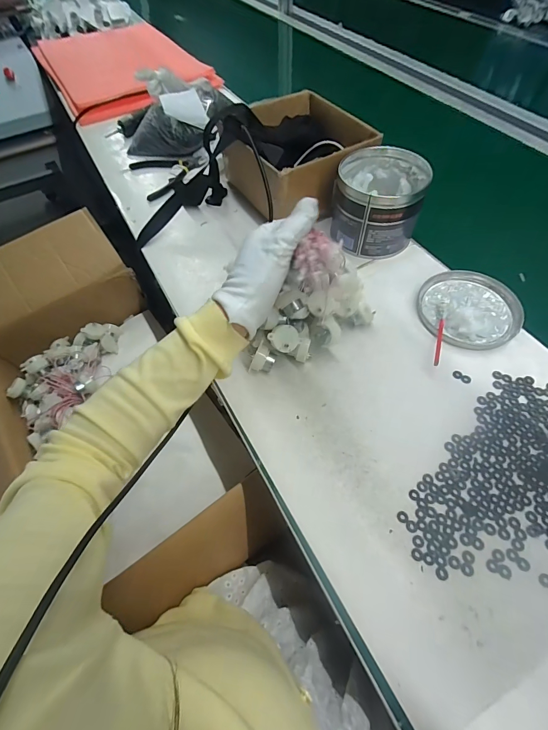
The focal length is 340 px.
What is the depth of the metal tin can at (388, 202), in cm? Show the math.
Endpoints: (381, 145), (381, 258)
Actual size ≈ 17.4 cm
Size in the image = 258 − 145 = 113 px
Depth = focal length × actual size / size in the image = 340 × 17.4 / 113 = 52.4 cm
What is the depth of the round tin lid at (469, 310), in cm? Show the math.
Endpoints: (416, 310), (523, 310)
Actual size ≈ 14.7 cm
Size in the image = 523 − 416 = 107 px
Depth = focal length × actual size / size in the image = 340 × 14.7 / 107 = 46.7 cm
